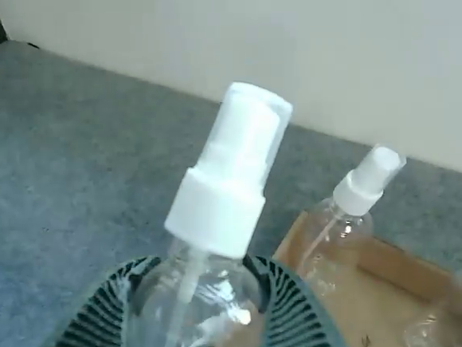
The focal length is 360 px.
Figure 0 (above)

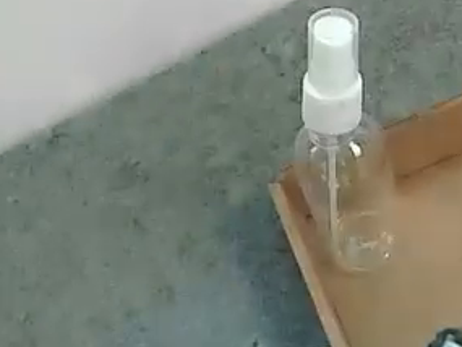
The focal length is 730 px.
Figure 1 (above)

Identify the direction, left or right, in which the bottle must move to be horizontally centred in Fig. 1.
left
